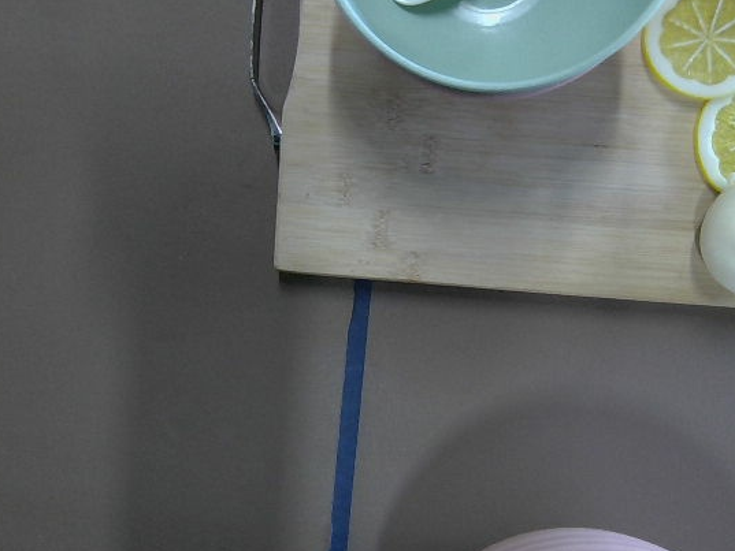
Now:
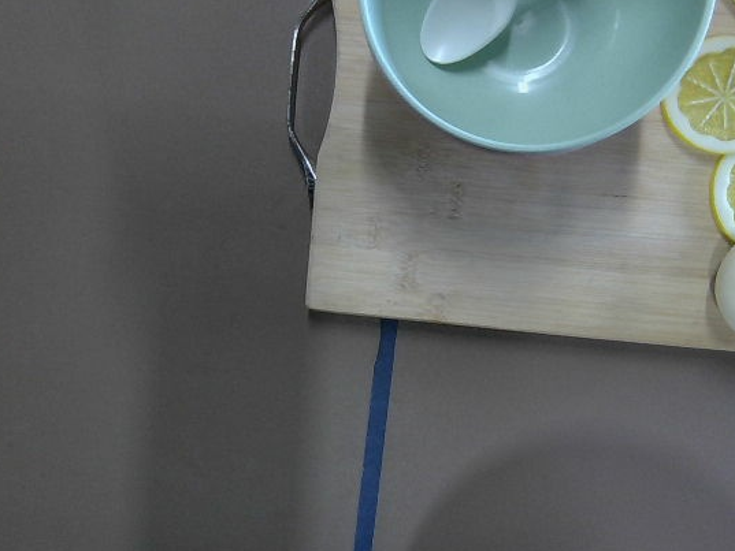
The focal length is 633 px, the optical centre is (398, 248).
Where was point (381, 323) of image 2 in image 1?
[354, 284]
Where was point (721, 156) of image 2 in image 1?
[706, 102]
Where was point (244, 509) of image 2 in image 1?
[216, 480]
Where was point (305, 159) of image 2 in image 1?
[270, 113]
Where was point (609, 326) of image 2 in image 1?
[591, 282]
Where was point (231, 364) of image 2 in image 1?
[199, 330]
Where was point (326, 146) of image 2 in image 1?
[291, 99]
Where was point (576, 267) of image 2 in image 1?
[556, 221]
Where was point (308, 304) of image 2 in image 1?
[277, 265]
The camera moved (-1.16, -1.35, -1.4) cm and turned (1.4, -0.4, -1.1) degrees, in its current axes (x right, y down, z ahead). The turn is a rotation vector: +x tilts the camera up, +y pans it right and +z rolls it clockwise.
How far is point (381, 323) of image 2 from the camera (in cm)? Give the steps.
In image 1: (354, 284)
Lens distortion: small
Without the rotation = (354, 284) rotated by (-1.4, 0.4, 1.1) degrees = (358, 299)
Shift in y = 299 - 323 = -24 px
Pixels from centre = 299 - 248 = 51 px
Depth = (focal length × move down - pixels from centre × move ahead) / shift = (633 × (-1.35) - 51 × (-1.4)) / (-24) = (-854.55 - (-71.4)) / (-24) = -783.15 / (-24) = 32.6 cm
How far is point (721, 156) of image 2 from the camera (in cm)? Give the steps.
In image 1: (706, 102)
Lens distortion: small
Without the rotation = (706, 102) rotated by (-1.4, 0.4, 1.1) degrees = (712, 124)
Shift in y = 124 - 156 = -32 px
Pixels from centre = 124 - 248 = -124 px
Depth = (focal length × move down - pixels from centre × move ahead) / shift = (633 × (-1.35) - (-124) × (-1.4)) / (-32) = (-854.55 - 173.6) / (-32) = -1028.15 / (-32) = 32.1 cm
